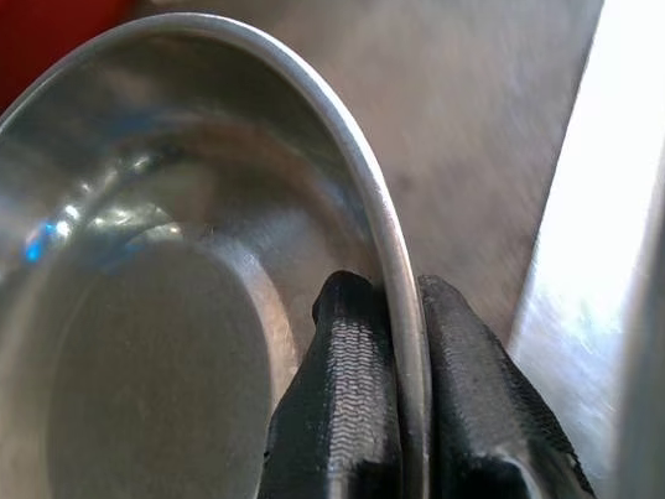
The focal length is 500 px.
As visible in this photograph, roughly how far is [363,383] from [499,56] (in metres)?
0.151

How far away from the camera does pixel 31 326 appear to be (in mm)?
177

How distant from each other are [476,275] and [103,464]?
121 mm

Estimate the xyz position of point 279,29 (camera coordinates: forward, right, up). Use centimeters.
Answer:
(28.5, -3.0, 12.5)

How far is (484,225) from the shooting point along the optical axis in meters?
0.146

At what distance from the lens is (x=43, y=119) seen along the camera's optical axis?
0.160m

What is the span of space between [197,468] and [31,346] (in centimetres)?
8.6

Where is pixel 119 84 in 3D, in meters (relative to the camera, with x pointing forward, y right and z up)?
(0.147, -0.061, 0.048)

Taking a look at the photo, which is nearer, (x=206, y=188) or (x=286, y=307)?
(x=286, y=307)

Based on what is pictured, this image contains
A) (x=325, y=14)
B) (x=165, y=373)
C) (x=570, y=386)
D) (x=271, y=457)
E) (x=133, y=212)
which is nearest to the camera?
(x=271, y=457)

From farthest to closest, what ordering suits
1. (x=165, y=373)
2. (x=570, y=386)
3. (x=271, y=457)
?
(x=165, y=373), (x=570, y=386), (x=271, y=457)

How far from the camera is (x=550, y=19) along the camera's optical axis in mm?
171

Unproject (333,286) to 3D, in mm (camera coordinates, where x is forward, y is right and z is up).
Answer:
(86, 0, -6)

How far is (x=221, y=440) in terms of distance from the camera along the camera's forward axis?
0.422 ft

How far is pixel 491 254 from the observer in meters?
0.141

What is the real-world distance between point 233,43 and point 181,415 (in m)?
0.096

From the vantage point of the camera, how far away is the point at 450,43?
0.640 ft

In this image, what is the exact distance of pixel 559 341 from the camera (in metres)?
0.118

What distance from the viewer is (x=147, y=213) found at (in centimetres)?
16.9

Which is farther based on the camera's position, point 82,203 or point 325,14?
point 325,14

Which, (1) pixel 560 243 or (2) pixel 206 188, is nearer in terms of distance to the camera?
(1) pixel 560 243

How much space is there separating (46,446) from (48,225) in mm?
73

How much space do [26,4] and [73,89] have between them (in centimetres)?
33.4
